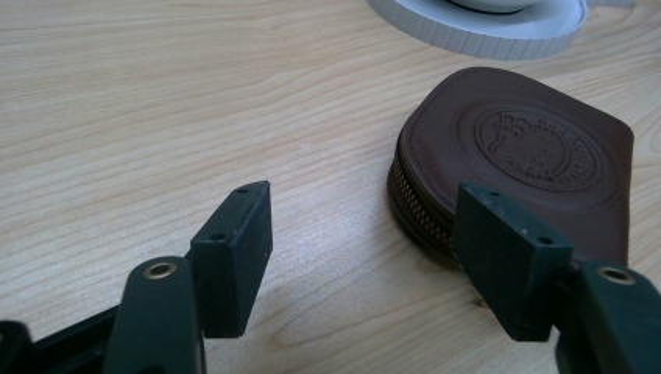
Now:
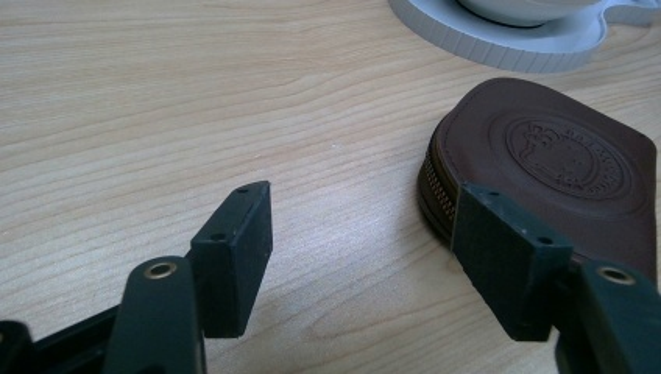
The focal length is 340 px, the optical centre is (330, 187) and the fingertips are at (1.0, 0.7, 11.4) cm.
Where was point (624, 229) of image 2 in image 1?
[595, 221]
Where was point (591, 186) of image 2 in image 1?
[562, 177]
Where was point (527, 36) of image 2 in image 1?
[506, 22]
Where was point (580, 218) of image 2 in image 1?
[550, 212]
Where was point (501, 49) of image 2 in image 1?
[477, 36]
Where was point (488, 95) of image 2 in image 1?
[460, 86]
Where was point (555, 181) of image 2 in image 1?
[525, 174]
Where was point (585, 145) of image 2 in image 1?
[558, 134]
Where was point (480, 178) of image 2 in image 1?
[447, 174]
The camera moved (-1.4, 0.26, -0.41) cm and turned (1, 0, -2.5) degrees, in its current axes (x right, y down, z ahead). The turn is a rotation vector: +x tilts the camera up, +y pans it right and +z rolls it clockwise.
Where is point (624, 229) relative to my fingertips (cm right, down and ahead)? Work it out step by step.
In image 1: (595, 221)
Lens distortion: small
With the camera's turn undone = (595, 221) rotated by (-1, 0, 2.5) degrees = (594, 239)
Disparity in x = 594 − 624 = -30 px
Pixels from centre = 594 − 330 = 264 px
Depth = (focal length × move right − pixels from centre × move ahead) / disparity = (340 × (-1.4) − 264 × (-0.41)) / (-30) = (-476 − (-108.24)) / (-30) = -367.76 / (-30) = 12.3 cm
Right of the camera ≈ 10.8 cm
Down from the camera ≈ 1.6 cm
Offset = (right, down, depth) − fingertips = (10.8, 1.6, 12.3) − (1.0, 0.7, 11.4) = (9.8, 0.9, 0.9) cm
Would closing now pinch that exact spot? no
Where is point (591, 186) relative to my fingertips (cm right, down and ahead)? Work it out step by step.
In image 1: (562, 177)
Lens distortion: small
With the camera's turn undone = (562, 177) rotated by (-1, 0, 2.5) degrees = (562, 193)
Disparity in x = 562 − 591 = -29 px
Pixels from centre = 562 − 330 = 232 px
Depth = (focal length × move right − pixels from centre × move ahead) / disparity = (340 × (-1.4) − 232 × (-0.41)) / (-29) = (-476 − (-95.12)) / (-29) = -380.88 / (-29) = 13.1 cm
Right of the camera = (x − centre x) × depth / focal length = (591 − 330) × 13.1 / 340 = 10.1 cm
Down from the camera = (y − centre y) × depth / focal length = (186 − 187) × 13.1 / 340 = 0.0 cm
Offset = (right, down, depth) − fingertips = (10.1, 0.0, 13.1) − (1.0, 0.7, 11.4) = (9.1, -0.7, 1.7) cm
Would closing now pinch that exact spot? no
